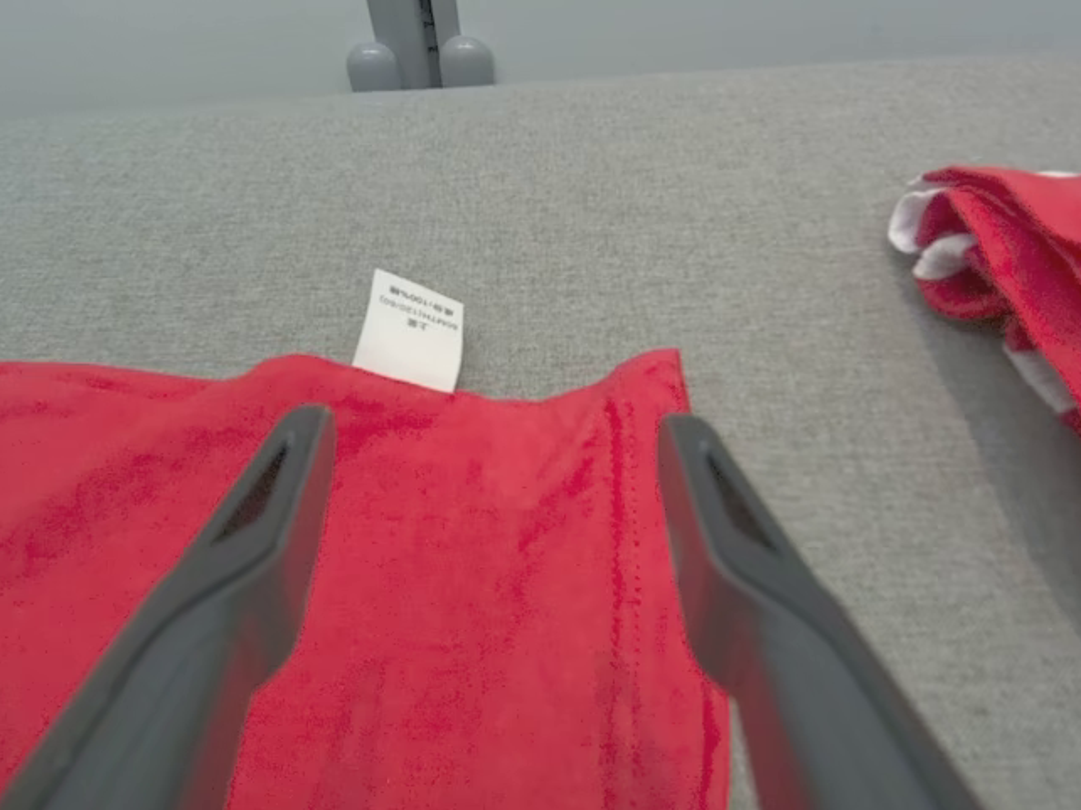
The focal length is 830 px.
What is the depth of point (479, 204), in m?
0.27
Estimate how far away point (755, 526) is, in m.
0.09
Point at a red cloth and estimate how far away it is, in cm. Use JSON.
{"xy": [473, 635], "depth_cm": 16.4}
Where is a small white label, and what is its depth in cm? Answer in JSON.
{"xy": [411, 327], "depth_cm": 20.2}
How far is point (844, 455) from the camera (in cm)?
19.1
